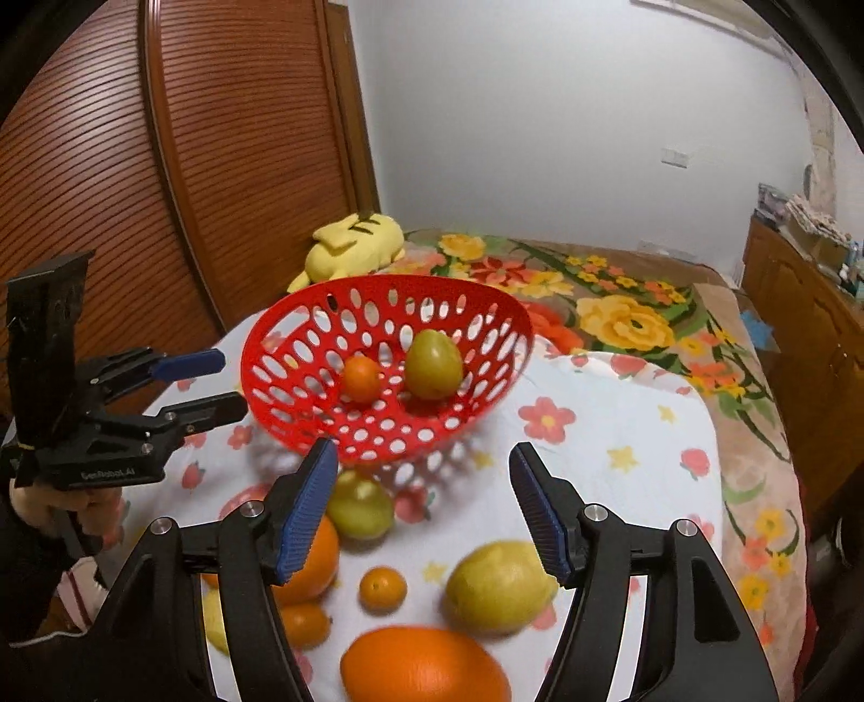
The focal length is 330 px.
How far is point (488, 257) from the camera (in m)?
1.201
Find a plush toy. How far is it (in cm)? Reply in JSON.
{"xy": [354, 246], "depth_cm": 102.4}
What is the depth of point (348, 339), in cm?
35.9
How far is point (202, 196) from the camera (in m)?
0.658
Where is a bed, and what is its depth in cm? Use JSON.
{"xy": [627, 303], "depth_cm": 89.7}
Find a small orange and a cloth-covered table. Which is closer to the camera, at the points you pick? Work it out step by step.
Small orange: pixel (360, 378), depth ≈ 31.7 cm
Cloth-covered table: pixel (638, 432), depth ≈ 26.2 cm
Compare the depths: 26.2 < 31.7
Answer: cloth-covered table
